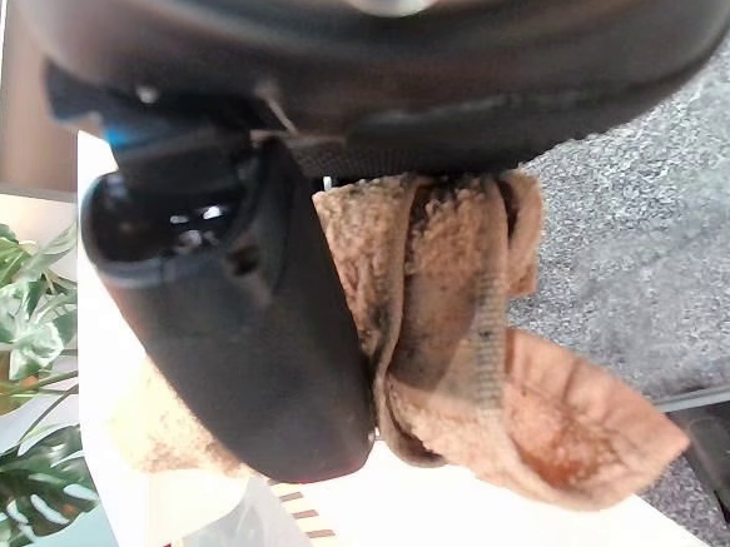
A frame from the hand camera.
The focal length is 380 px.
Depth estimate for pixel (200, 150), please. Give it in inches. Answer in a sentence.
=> From the lens, pixel (200, 150) is about 2.0 in away.
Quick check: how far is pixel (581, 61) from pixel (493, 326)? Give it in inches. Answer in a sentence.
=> In the real scene, pixel (581, 61) and pixel (493, 326) are separated by 1.6 in, point to point.
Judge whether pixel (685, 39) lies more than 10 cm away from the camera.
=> no
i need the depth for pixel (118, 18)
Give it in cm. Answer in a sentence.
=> Pixel (118, 18) has a depth from the camera of 4.2 cm.
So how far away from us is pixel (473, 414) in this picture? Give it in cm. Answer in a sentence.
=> Pixel (473, 414) lies at roughly 6.8 cm from the camera.
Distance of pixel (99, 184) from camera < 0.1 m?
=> yes
